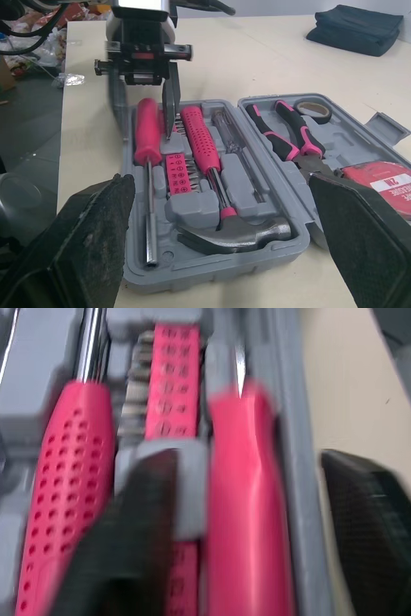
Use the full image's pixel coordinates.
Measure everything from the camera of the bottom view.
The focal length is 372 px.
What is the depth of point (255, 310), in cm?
14.5
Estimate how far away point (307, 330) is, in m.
0.151
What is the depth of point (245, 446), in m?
0.104
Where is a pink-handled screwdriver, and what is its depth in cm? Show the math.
Location: (244, 551)
Edges: (206, 537), (288, 537)
Size in the image = 288 - 206 = 82 px
Actual size ≈ 2.2 cm
Distance = focal length * actual size / size in the image = 372 * 2.2 / 82 = 10.0 cm
